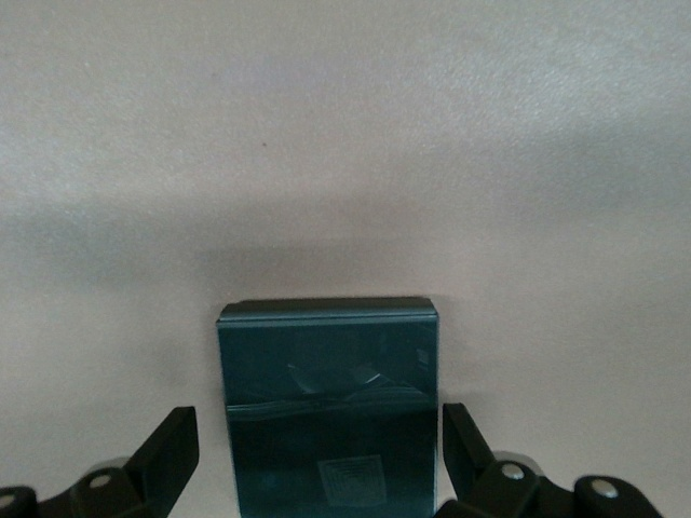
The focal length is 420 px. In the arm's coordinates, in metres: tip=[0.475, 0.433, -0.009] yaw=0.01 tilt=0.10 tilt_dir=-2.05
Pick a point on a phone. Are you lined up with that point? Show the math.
Phone: pixel (328, 405)
Where the gripper would land: (320, 412)
Error right in the image ~ 0.005 m
Error up in the image ~ 0.016 m
Image right, in the arm's axes = (cos(yaw), sin(yaw)) = (cos(0.01), sin(0.01)) = (1.000, 0.010)
Image up, in the arm's axes = (-sin(yaw), cos(yaw)) = (-0.010, 1.000)
Move = error right * image right + error up * image up = 0.005 * (1.000, 0.010) + 0.016 * (-0.010, 1.000) = (0.005, 0.016) m
Goal = tip + move = (0.475, 0.433) + (0.005, 0.016) = (0.480, 0.449) m
Length of the move = sqrt(0.005**2 + 0.016**2) = 0.017 m
Lined up (within 0.02 m)? 0.017 < 0.02, so yes
